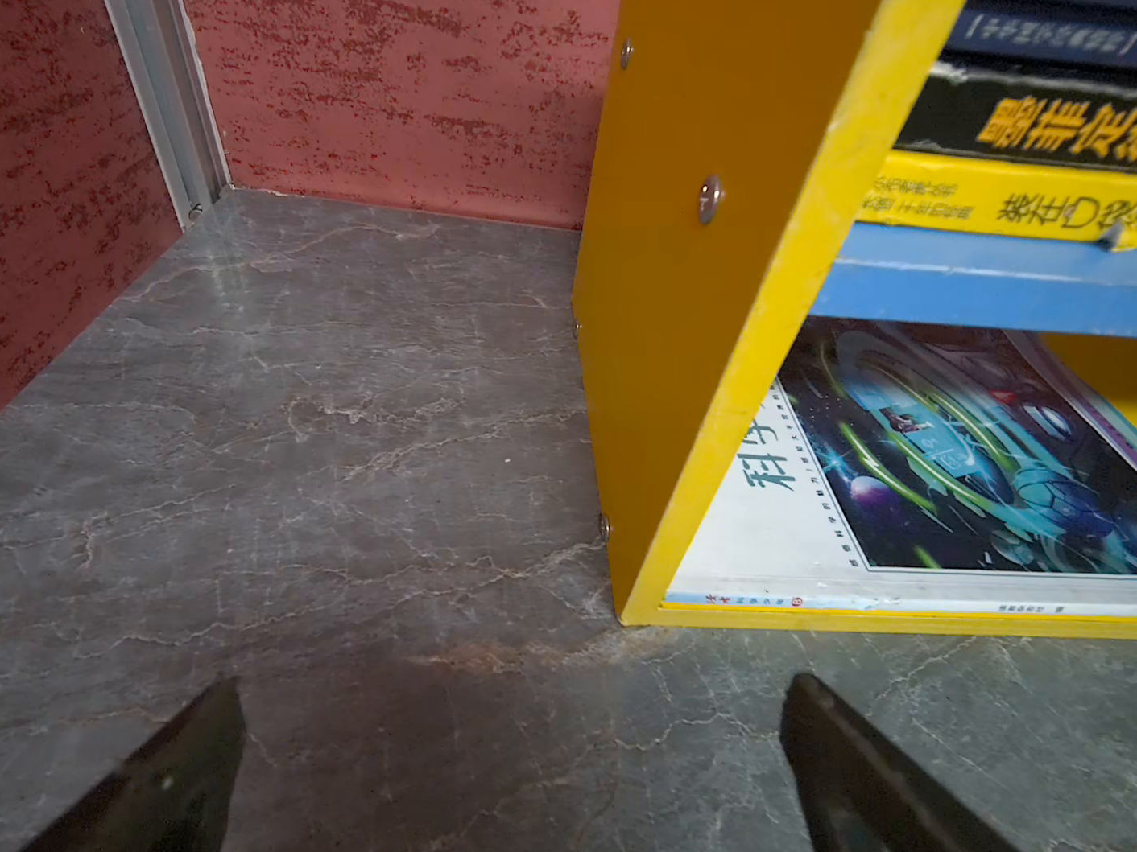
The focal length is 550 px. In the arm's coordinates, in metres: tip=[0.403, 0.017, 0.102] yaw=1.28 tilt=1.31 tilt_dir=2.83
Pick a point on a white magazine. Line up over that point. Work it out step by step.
White magazine: at (983, 469)
Spot straight below the gripper: (481, 843)
Offset right in the image ≈ 0.222 m
Offset up in the image ≈ 0.125 m
Image right, in the arm's axes = (cos(yaw), sin(yaw)) = (cos(1.28), sin(1.28)) = (0.287, 0.958)
Image up, in the arm's axes = (-sin(yaw), cos(yaw)) = (-0.958, 0.287)
Move = offset right × image right + offset up × image up = 0.222 × (0.287, 0.958) + 0.125 × (-0.958, 0.287) = (-0.056, 0.249) m
New position = tip + move = (0.403, 0.017) + (-0.056, 0.249) = (0.347, 0.266) m
Length of the move = √((-0.056)² + 0.249²) = 0.255 m
Lined up before the move (within 0.02 m)? 0.255 ≥ 0.02, so no
